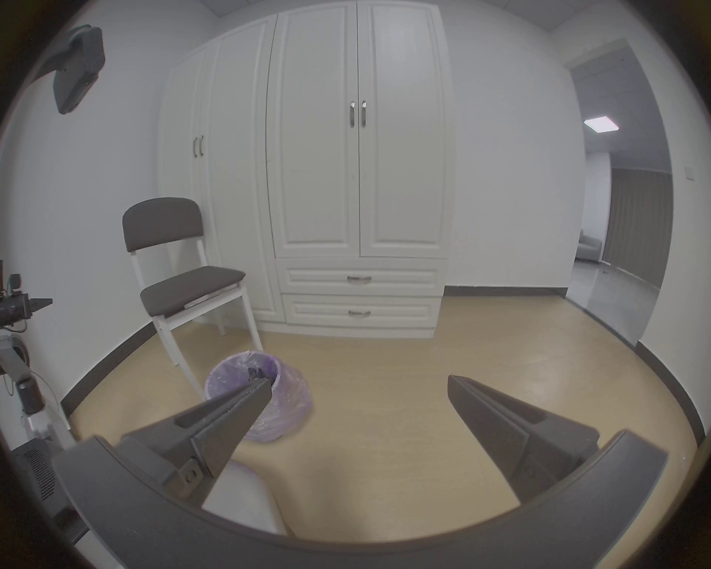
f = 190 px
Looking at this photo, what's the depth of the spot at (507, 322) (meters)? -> Around 1.082 meters.
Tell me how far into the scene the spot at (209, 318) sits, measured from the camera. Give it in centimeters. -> Approximately 106.9 centimeters.
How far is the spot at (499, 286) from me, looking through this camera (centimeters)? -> The spot at (499, 286) sits about 141.5 centimeters away.
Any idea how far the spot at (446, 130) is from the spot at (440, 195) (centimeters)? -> approx 27.5 centimeters
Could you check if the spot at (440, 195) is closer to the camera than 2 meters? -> yes
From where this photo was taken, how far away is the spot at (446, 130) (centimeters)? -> It's 60.0 centimeters away.
